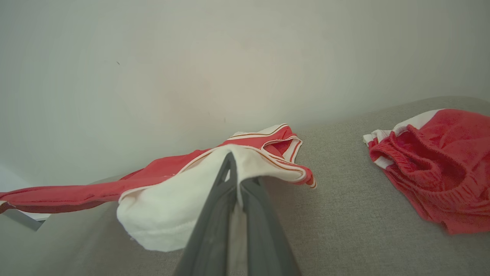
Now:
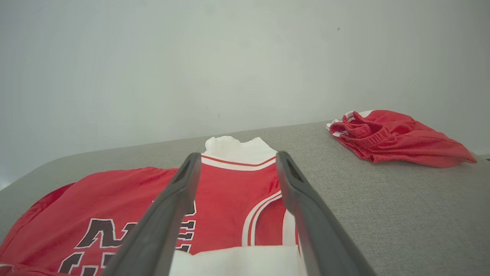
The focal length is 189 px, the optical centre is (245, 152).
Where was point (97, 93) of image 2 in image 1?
[95, 119]
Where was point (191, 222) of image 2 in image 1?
out of view
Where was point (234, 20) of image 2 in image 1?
out of view
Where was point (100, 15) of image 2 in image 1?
[67, 36]
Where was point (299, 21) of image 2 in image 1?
out of view
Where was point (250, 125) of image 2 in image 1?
[264, 126]
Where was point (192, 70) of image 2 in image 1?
[181, 75]
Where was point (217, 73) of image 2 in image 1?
[211, 73]
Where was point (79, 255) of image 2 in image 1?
out of view
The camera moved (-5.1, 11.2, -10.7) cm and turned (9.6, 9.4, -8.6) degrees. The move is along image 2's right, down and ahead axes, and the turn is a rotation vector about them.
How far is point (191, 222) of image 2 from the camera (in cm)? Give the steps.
In image 1: out of view, so can't triangulate
Estimated depth ≈ 23.7 cm
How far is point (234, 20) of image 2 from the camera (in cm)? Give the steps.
In image 1: out of view, so can't triangulate
Estimated depth ≈ 52.1 cm
